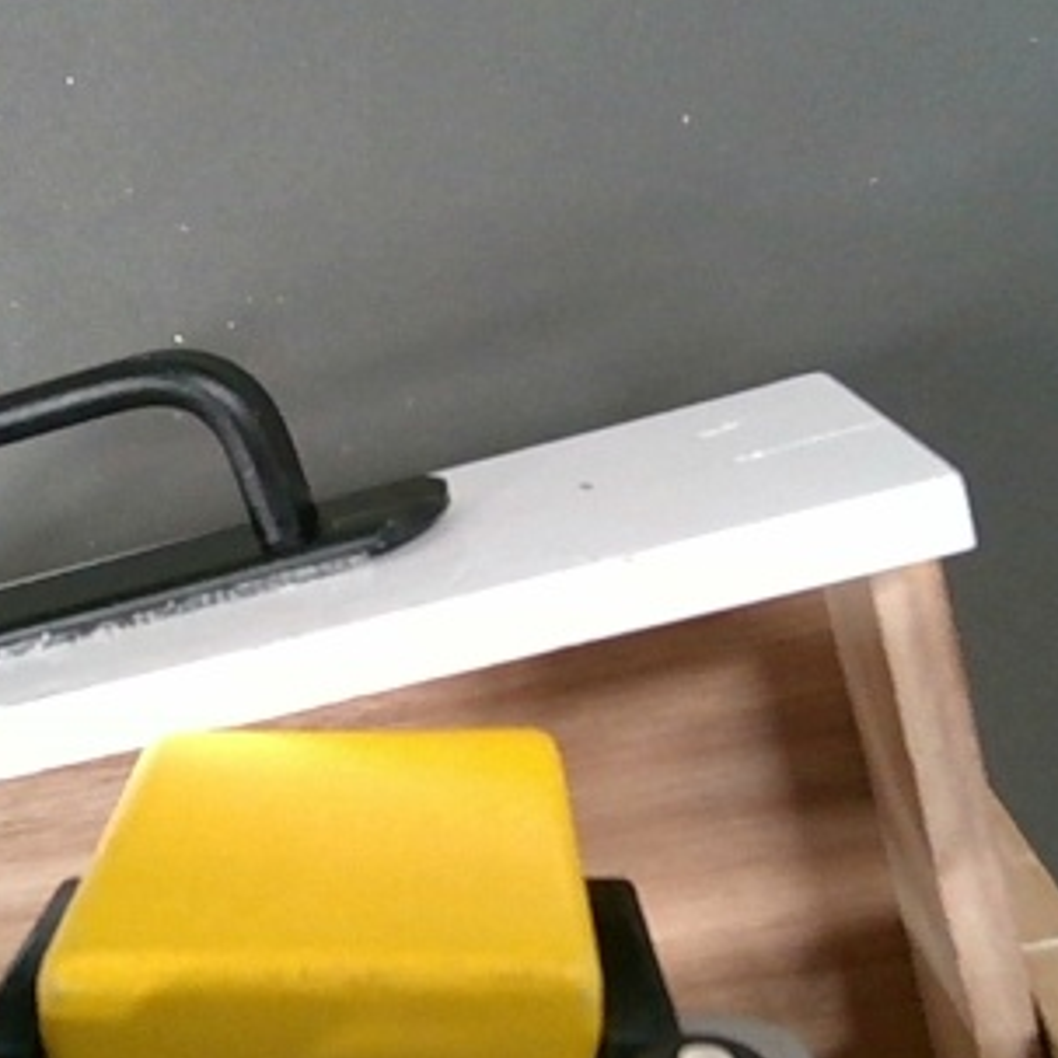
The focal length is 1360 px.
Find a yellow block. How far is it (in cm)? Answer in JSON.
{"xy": [322, 965], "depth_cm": 12.0}
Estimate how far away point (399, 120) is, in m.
0.324
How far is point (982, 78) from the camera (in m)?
0.313
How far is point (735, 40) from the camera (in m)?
0.314
